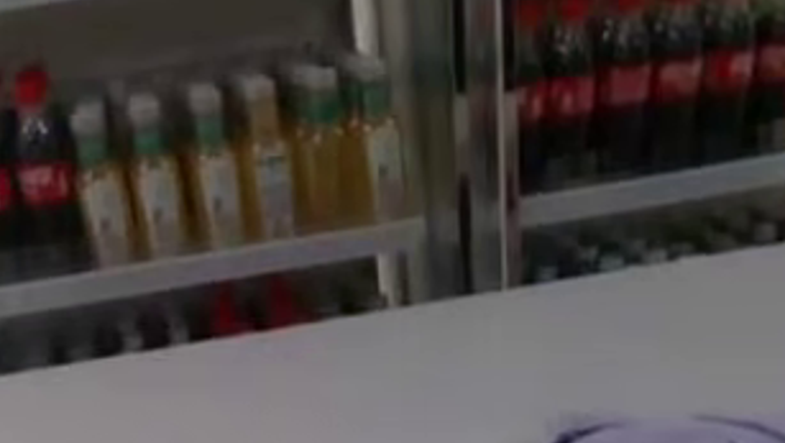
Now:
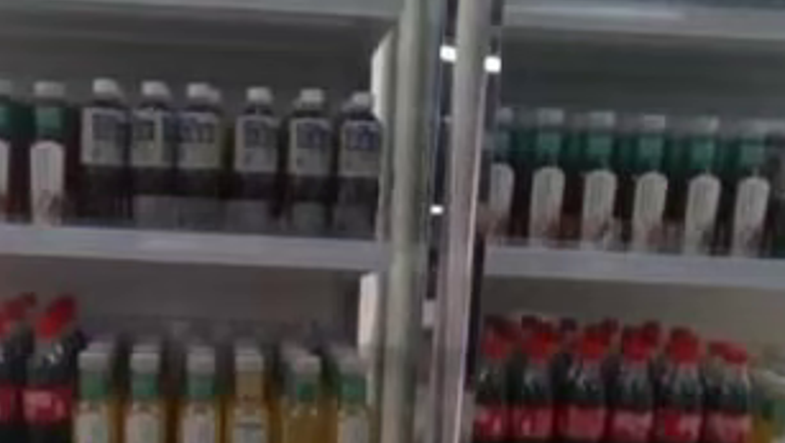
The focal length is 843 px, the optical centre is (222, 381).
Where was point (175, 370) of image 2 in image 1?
[177, 115]
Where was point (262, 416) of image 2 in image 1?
[282, 147]
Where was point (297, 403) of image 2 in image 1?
[318, 125]
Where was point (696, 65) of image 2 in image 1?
out of view
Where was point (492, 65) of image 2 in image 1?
out of view
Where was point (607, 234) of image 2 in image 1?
out of view
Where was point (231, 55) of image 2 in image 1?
out of view
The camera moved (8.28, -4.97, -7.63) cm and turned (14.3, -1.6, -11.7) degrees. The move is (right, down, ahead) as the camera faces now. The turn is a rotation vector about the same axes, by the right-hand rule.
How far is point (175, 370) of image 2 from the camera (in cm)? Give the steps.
In image 1: (177, 115)
Lens distortion: small
Without the rotation = (177, 115) rotated by (-14.3, 1.6, 11.7) degrees = (234, 331)
Disparity in x = 234 - 175 = 59 px
Pixels from centre = 234 - 222 = 12 px
Depth = (focal length * move right - pixels from centre * move ahead) / disparity = (843 * 8.28 - 12 * (-7.63)) / 59 = (6980.04 - (-91.56)) / 59 = 7071.6 / 59 = 119.9 cm
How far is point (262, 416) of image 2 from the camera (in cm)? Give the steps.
In image 1: (282, 147)
Lens distortion: small
Without the rotation = (282, 147) rotated by (-14.3, 1.6, 11.7) degrees = (327, 380)
Disparity in x = 327 - 262 = 65 px
Pixels from centre = 327 - 222 = 105 px
Depth = (focal length * move right - pixels from centre * move ahead) / disparity = (843 * 8.28 - 105 * (-7.63)) / 65 = (6980.04 - (-801.15)) / 65 = 7781.19 / 65 = 119.7 cm
